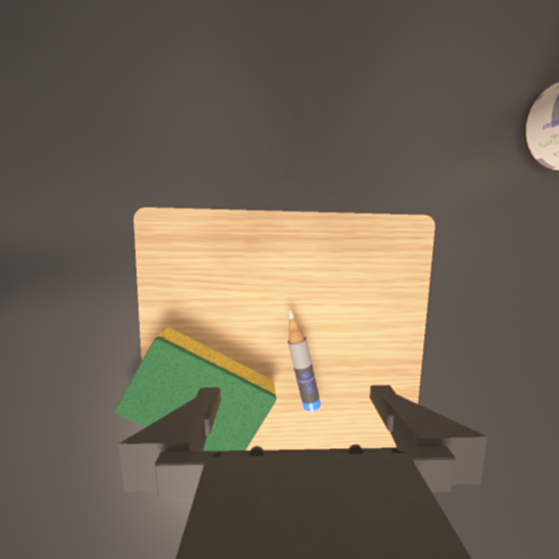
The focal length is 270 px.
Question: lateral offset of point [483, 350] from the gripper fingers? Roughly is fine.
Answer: Maybe 20 centimetres right.

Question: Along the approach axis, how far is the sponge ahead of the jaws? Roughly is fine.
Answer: 7 centimetres more.

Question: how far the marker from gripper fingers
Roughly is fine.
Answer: About 10 centimetres straight-line.

